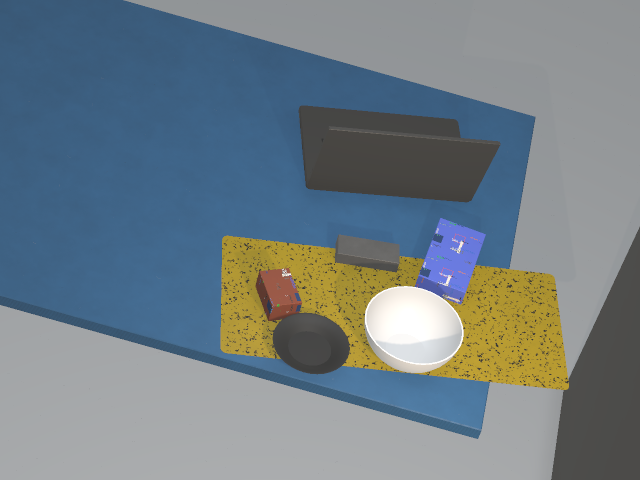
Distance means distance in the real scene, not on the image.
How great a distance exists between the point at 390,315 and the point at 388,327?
2.3 centimetres

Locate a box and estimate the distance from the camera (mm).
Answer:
[278, 293], 3750 mm

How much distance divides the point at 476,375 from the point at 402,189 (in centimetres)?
45.8

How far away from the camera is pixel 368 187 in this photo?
401.4 centimetres

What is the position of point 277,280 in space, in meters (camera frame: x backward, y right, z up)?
(-3.772, -0.080, -0.077)

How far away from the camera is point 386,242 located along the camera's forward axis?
3918 millimetres

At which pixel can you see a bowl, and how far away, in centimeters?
(412,329), 380.7 centimeters

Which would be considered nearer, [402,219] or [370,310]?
[370,310]

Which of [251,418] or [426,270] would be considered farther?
[251,418]

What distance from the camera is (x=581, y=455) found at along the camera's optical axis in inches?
173.29

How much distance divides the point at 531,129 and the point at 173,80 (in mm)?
772

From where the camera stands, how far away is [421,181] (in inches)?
157.54

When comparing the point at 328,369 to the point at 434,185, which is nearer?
the point at 328,369

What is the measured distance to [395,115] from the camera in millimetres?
4193

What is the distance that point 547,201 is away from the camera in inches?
210.77

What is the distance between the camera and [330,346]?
3.743m

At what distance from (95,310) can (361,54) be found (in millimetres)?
2086

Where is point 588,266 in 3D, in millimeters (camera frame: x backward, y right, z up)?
(-5220, 703, -69)

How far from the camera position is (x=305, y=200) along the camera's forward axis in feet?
13.095
